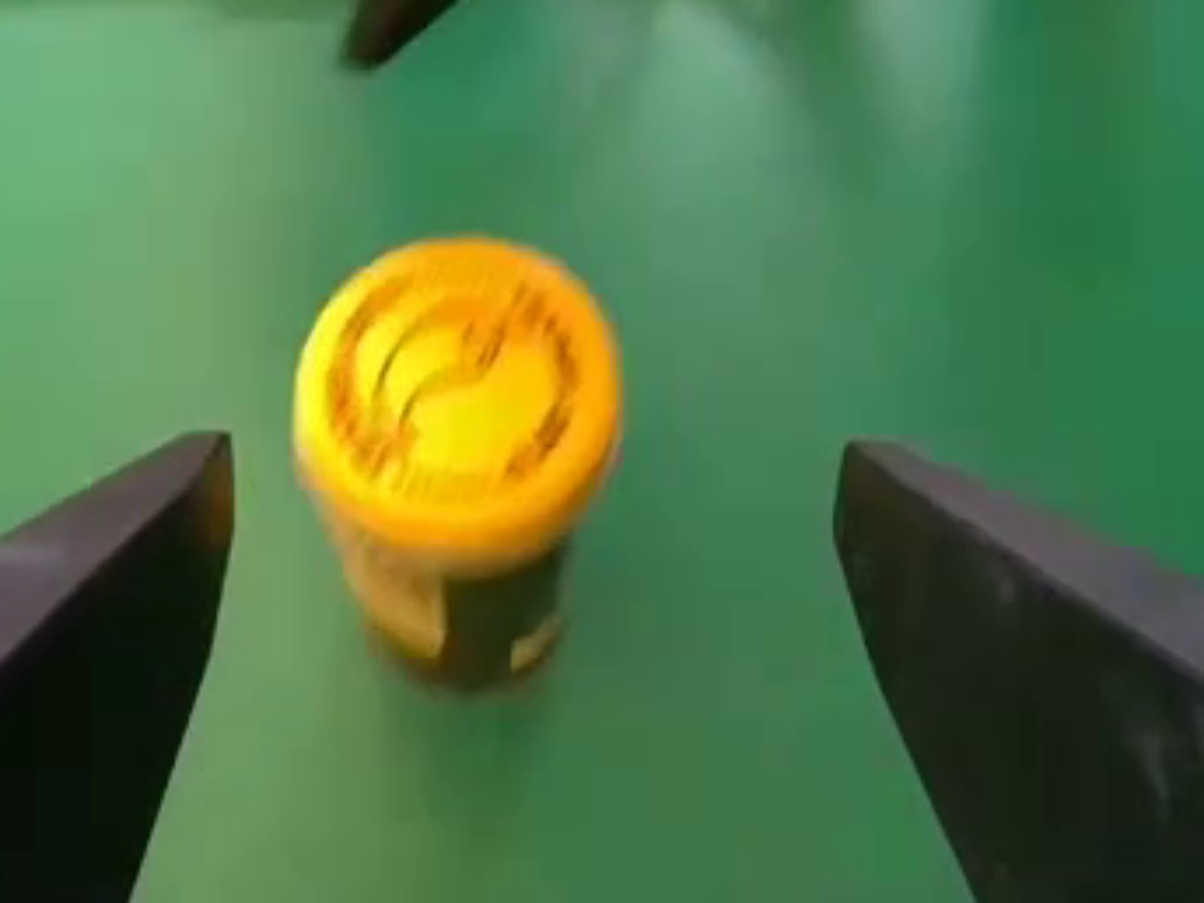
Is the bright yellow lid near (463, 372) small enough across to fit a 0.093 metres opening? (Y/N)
Y
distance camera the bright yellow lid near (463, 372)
roughly 16.0 centimetres
